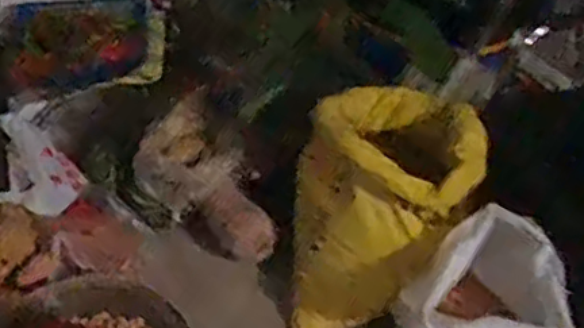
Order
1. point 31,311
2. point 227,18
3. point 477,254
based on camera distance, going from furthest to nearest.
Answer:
point 227,18 → point 31,311 → point 477,254

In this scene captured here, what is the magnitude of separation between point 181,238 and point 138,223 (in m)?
0.100

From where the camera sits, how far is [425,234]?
4.765 ft

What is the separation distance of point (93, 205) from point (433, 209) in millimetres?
749

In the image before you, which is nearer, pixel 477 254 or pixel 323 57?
pixel 477 254

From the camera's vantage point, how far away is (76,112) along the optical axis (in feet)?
5.656

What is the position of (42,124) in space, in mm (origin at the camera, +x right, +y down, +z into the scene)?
(-542, -86, 1702)

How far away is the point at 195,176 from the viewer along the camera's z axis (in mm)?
1715

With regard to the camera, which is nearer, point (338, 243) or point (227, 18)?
point (338, 243)

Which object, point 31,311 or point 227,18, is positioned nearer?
point 31,311

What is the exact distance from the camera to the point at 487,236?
1471 mm

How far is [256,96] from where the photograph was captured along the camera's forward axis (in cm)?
167.7

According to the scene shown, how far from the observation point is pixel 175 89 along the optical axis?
1753mm

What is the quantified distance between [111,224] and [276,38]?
0.549m

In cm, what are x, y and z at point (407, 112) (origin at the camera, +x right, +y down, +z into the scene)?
(22.9, -10.2, 154.5)

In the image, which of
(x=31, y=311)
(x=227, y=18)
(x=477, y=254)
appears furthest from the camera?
(x=227, y=18)

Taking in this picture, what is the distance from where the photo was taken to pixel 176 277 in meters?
1.725

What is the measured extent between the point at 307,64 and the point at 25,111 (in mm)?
621

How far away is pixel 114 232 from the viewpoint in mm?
1727

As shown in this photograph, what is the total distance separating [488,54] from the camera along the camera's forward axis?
150.4 centimetres

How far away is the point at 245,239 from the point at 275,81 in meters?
0.354

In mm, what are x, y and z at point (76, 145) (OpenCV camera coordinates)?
(-473, -42, 1722)

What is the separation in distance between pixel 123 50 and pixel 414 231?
2.775ft
